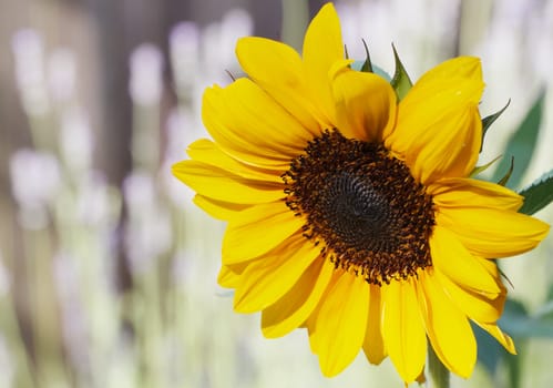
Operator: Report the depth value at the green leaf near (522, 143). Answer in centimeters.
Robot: Around 55.6 cm.
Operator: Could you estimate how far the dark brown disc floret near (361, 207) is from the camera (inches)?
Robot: Around 21.4 in.
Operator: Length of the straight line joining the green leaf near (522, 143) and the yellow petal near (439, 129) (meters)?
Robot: Around 0.099 m.
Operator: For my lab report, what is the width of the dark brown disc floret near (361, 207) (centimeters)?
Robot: Around 7.1 cm.
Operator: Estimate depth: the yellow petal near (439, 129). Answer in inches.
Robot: Around 18.5 in.
